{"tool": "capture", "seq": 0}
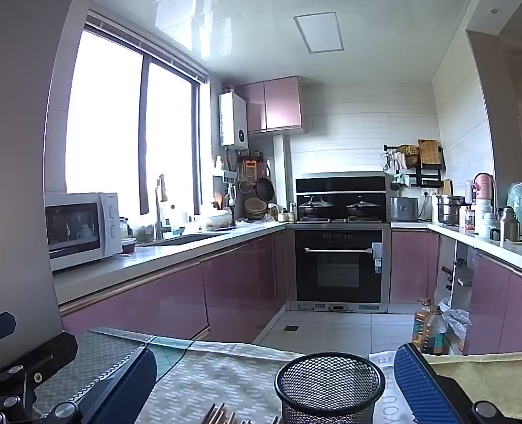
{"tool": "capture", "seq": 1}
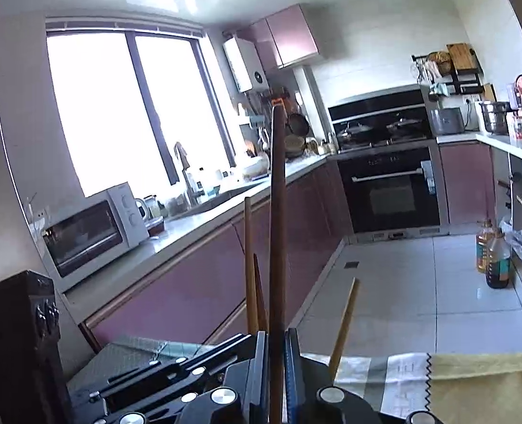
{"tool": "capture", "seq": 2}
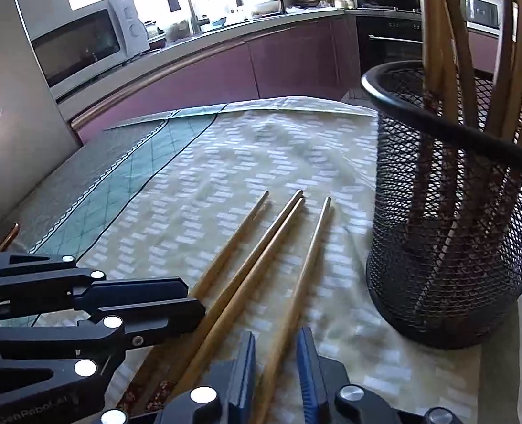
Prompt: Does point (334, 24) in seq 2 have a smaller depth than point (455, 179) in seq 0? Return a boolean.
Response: true

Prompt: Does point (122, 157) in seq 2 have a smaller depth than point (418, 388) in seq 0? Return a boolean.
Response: false

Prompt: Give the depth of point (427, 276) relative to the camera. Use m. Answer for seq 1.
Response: 1.65 m

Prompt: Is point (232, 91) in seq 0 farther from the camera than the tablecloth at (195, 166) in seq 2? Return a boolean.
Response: true

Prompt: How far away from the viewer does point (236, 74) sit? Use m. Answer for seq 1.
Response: 2.41 m

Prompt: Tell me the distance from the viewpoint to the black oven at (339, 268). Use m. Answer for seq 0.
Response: 2.45 m

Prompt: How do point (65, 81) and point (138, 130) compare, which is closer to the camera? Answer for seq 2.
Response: point (138, 130)

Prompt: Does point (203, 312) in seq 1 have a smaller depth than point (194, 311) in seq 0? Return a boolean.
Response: true

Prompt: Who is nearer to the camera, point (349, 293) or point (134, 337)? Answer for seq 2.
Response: point (134, 337)

